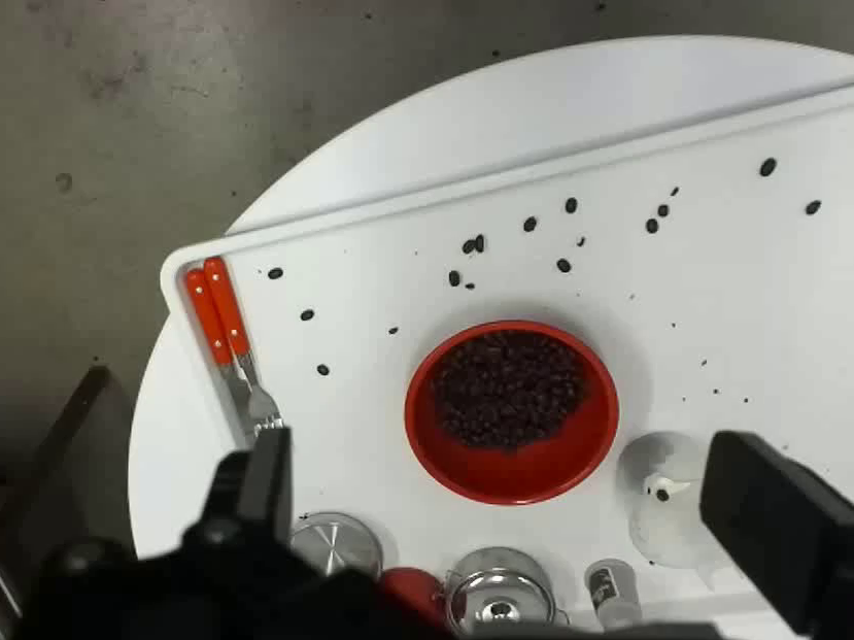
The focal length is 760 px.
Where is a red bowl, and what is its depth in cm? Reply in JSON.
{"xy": [530, 469], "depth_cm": 64.7}
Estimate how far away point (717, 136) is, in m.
0.55
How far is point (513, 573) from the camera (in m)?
0.69
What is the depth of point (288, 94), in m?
1.35
